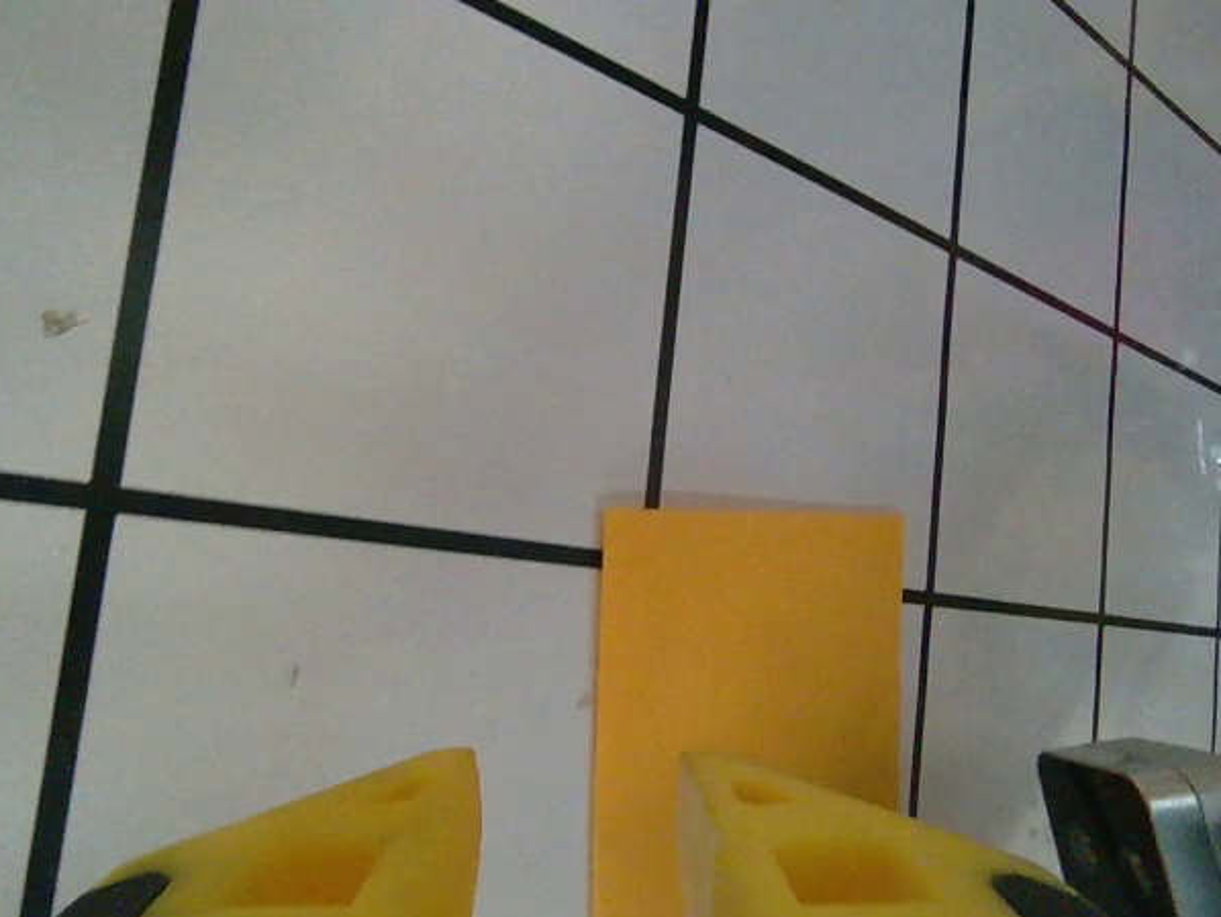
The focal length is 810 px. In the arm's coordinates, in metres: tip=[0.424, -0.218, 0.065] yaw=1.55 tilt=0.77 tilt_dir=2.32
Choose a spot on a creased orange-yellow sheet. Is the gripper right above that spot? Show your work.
Creased orange-yellow sheet: at (746, 623)
Spot straight below the gripper: (394, 706)
Offset right in the picture ≈ 0.083 m
Offset up in the picture ≈ 0.009 m
Picture right, in the arm's axes = (cos(yaw), sin(yaw)) = (cos(1.55), sin(1.55)) = (0.021, 1.000)
Picture up, in the arm's axes = (-sin(yaw), cos(yaw)) = (-1.000, 0.021)
Move = offset right × picture right + offset up × picture up = 0.083 × (0.021, 1.000) + 0.009 × (-1.000, 0.021) = (-0.007, 0.083) m
Goal = tip + move = (0.424, -0.218) + (-0.007, 0.083) = (0.417, -0.135) m
Length of the move = √((-0.007)² + 0.083²) = 0.083 m
Lined up (within 0.02 m)? 0.083 ≥ 0.02, so no
